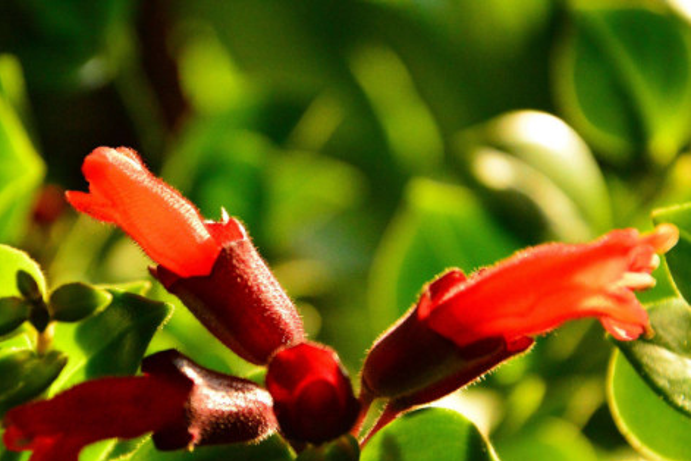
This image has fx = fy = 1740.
(1) what depth is the cluster of flowers at
Use millimeters.
Solution: 278 millimeters
(2) Report the depth value at the flower tube at <511, 313>. Use millimeters.
Solution: 261 millimeters
(3) Measure the cluster of flowers for me, longest side. Use millimeters.
Solution: 98 millimeters
(4) What is the real-world size of the flower tube at <511, 313> at its longest in millimeters?
Solution: 51 millimeters
(5) Distance of the cluster of flowers at <280, 335> relative to the flower tube at <511, 313> in millimeters?
Solution: 39 millimeters
